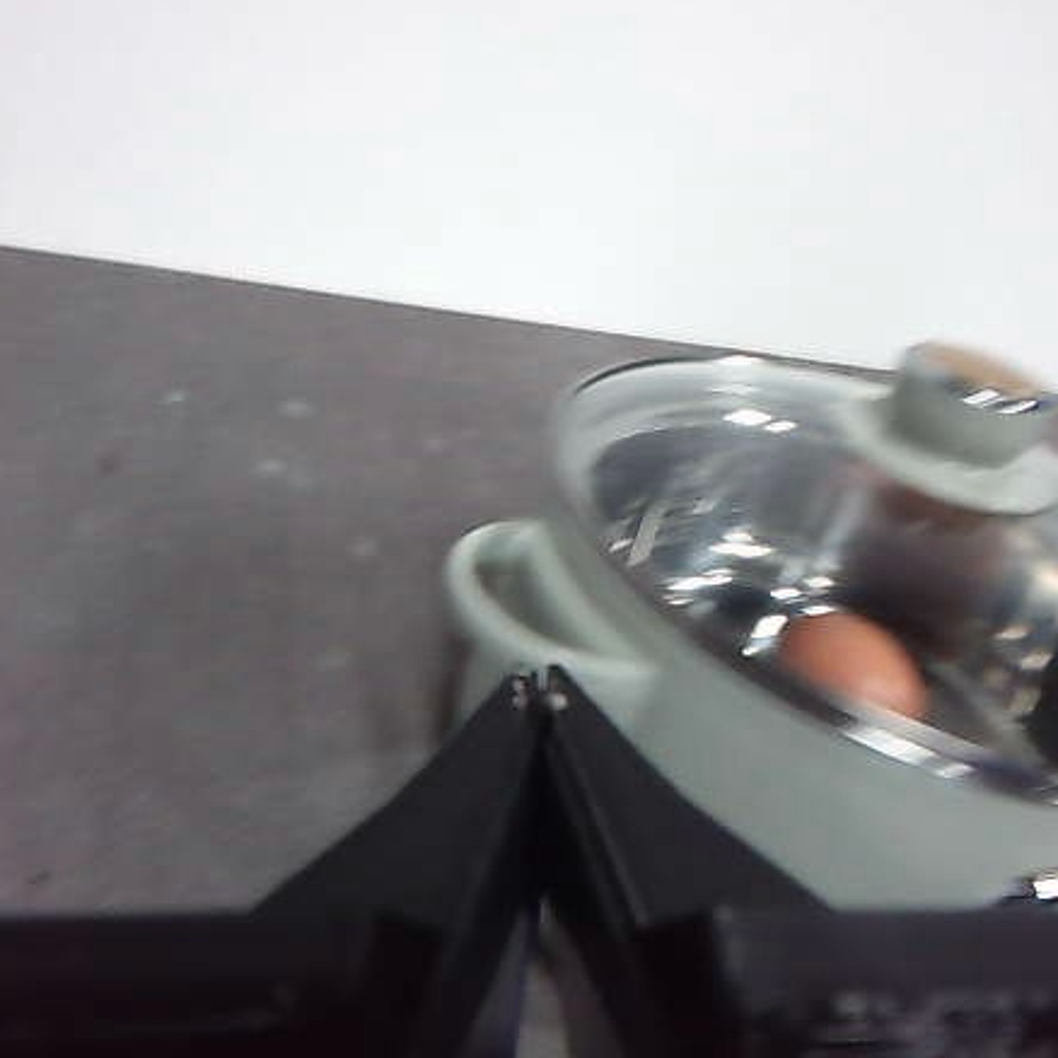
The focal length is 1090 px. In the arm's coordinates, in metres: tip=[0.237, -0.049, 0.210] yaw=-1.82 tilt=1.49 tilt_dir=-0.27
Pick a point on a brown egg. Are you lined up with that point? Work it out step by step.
Brown egg: at (856, 663)
Going straight down, the gripper lands: below the image
Offset right in the image: about 0.137 m
Offset up in the image: about 0.201 m
Image right, in the arm's axes = (cos(yaw), sin(yaw)) = (cos(-1.82), sin(-1.82)) = (-0.247, -0.969)
Image up, in the arm's axes = (-sin(yaw), cos(yaw)) = (0.969, -0.247)
Move = offset right * image right + offset up * image up = 0.137 * (-0.247, -0.969) + 0.201 * (0.969, -0.247) = (0.161, -0.182) m
New position = tip + move = (0.237, -0.049) + (0.161, -0.182) = (0.398, -0.231) m
Length of the move = sqrt(0.161^2 + (-0.182)^2) = 0.243 m
Lined up (within 0.02 m)? 0.243 >= 0.02, so no
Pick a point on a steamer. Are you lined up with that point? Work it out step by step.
Steamer: at (713, 723)
Going straight down, the gripper lands: below the image
Offset right in the image: about 0.064 m
Offset up in the image: about 0.111 m
Image right, in the arm's axes = (cos(yaw), sin(yaw)) = (cos(-1.82), sin(-1.82)) = (-0.247, -0.969)
Image up, in the arm's axes = (-sin(yaw), cos(yaw)) = (0.969, -0.247)
Move = offset right * image right + offset up * image up = 0.064 * (-0.247, -0.969) + 0.111 * (0.969, -0.247) = (0.092, -0.089) m
New position = tip + move = (0.237, -0.049) + (0.092, -0.089) = (0.329, -0.138) m
Length of the move = sqrt(0.092^2 + (-0.089)^2) = 0.128 m
Lined up (within 0.02 m)? 0.128 >= 0.02, so no
